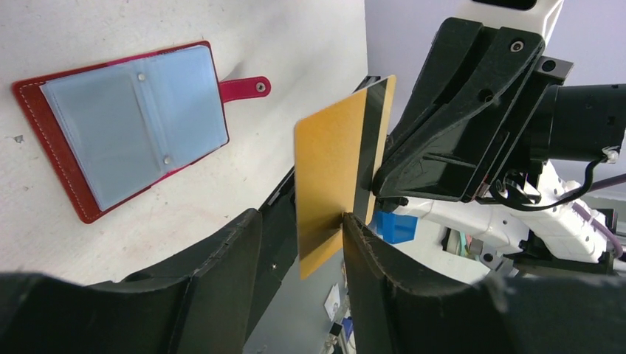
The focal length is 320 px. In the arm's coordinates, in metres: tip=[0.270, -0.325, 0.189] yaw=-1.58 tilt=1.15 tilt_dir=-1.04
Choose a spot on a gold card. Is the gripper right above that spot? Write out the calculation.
Gold card: at (339, 136)
Going straight down, the gripper lands at: (300, 217)
Error right in the picture ≈ -0.008 m (as if seen from straight overhead; perspective puts the point's pixel right of the landing spot)
Error up in the picture ≈ 0.044 m
Picture right, in the arm's axes = (cos(yaw), sin(yaw)) = (cos(-1.58), sin(-1.58)) = (-0.009, -1.000)
Picture up, in the arm's axes = (-sin(yaw), cos(yaw)) = (1.000, -0.009)
Move = error right · picture right + error up · picture up = -0.008 · (-0.009, -1.000) + 0.044 · (1.000, -0.009) = (0.044, 0.008) m
Goal = tip + move = (0.270, -0.325) + (0.044, 0.008) = (0.314, -0.317) m
Length of the move = √(0.044² + 0.008²) = 0.045 m
Lined up (within 0.02 m)? 0.045 ≥ 0.02, so no
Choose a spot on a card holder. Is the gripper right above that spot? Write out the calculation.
Card holder: at (125, 116)
Going straight down, the gripper lands at: (300, 217)
Error right in the picture ≈ 0.030 m (as if seen from straight overhead; perspective puts the point's pixel left of the landing spot)
Error up in the picture ≈ 0.026 m
Picture right, in the arm's axes = (cos(yaw), sin(yaw)) = (cos(-1.58), sin(-1.58)) = (-0.009, -1.000)
Picture up, in the arm's axes = (-sin(yaw), cos(yaw)) = (1.000, -0.009)
Move = error right · picture right + error up · picture up = 0.030 · (-0.009, -1.000) + 0.026 · (1.000, -0.009) = (0.026, -0.030) m
Goal = tip + move = (0.270, -0.325) + (0.026, -0.030) = (0.296, -0.355) m
Length of the move = √(0.026² + (-0.030)²) = 0.040 m
Lined up (within 0.02 m)? 0.040 ≥ 0.02, so no
